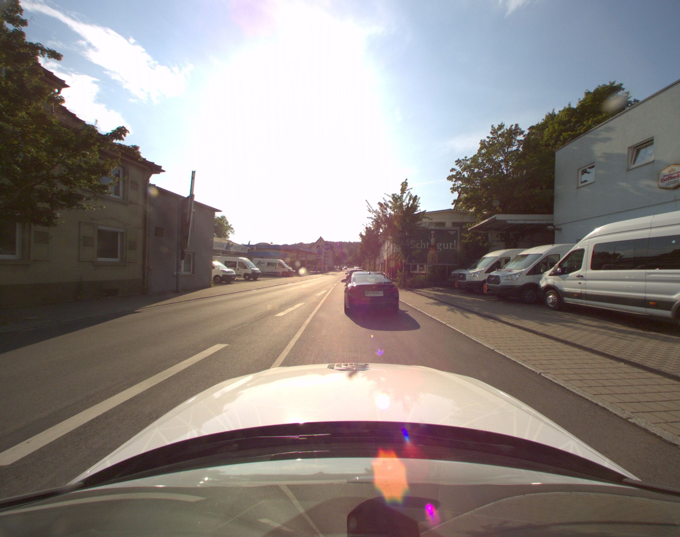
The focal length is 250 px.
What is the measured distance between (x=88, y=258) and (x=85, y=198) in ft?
12.0

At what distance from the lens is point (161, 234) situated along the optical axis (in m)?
14.1

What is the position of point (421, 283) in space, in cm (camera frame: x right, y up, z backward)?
(545, -118, -1794)

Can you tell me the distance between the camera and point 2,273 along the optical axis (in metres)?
8.26

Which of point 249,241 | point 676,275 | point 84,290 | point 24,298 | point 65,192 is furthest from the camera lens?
point 249,241

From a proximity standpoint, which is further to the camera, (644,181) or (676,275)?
(644,181)

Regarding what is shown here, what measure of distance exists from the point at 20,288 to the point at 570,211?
961 inches

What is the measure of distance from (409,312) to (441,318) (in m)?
1.29

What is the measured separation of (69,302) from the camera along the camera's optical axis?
32.5 feet

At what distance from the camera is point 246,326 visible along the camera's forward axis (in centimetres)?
677

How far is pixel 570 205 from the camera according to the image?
14.1m

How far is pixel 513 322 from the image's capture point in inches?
268

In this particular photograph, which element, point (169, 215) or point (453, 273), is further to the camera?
point (453, 273)

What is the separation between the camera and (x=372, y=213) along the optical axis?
18.4 meters

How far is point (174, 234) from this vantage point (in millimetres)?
14870

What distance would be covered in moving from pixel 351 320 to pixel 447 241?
14121 millimetres

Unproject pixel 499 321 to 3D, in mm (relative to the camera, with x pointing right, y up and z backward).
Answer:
(4167, -1454, -6858)

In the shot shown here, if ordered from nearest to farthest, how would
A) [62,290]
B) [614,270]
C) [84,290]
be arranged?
[614,270]
[62,290]
[84,290]

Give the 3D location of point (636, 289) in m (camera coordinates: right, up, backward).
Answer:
(6.99, -0.53, -6.10)

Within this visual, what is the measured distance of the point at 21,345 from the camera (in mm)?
5009

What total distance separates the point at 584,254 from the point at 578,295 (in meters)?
1.25

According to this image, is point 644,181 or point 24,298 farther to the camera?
point 644,181

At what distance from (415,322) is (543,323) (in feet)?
10.6
